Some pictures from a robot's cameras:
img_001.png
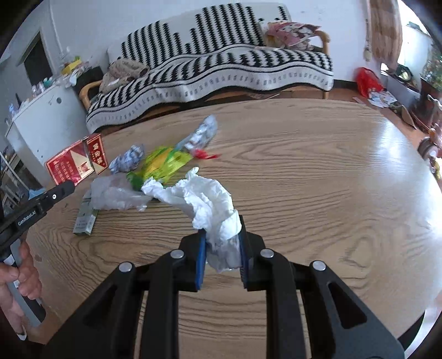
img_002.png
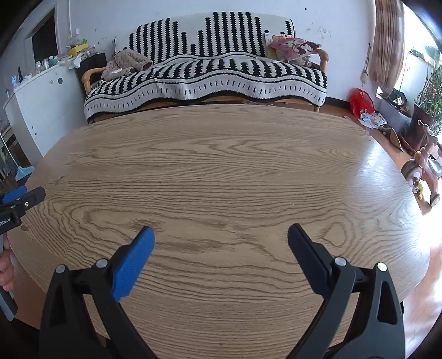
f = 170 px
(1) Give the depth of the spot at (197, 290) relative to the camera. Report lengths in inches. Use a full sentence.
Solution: The spot at (197, 290) has a depth from the camera of 6.1 inches.
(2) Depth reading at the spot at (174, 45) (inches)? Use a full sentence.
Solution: Along the camera's viewing axis, the spot at (174, 45) is 40.5 inches out.
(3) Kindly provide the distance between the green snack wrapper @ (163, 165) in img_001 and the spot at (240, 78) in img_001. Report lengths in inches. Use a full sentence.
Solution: A straight line from the green snack wrapper @ (163, 165) in img_001 to the spot at (240, 78) in img_001 would be 30.3 inches long.
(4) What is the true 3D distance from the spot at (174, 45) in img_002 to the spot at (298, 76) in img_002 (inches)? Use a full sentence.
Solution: As the crow flies, the spot at (174, 45) in img_002 to the spot at (298, 76) in img_002 is 39.9 inches.
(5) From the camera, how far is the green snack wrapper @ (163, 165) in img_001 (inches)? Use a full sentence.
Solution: The estimated depth of the green snack wrapper @ (163, 165) in img_001 from the camera is 8.9 inches.
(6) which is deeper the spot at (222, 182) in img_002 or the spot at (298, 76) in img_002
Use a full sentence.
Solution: When the spot at (222, 182) in img_002 and the spot at (298, 76) in img_002 are compared by camera distance, the farther is the spot at (298, 76) in img_002.
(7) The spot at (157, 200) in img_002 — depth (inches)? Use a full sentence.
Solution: The picture puts the spot at (157, 200) in img_002 at a depth of 9.4 inches.
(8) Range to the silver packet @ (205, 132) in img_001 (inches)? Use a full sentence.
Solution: The silver packet @ (205, 132) in img_001 lies at roughly 11.3 inches from the camera.
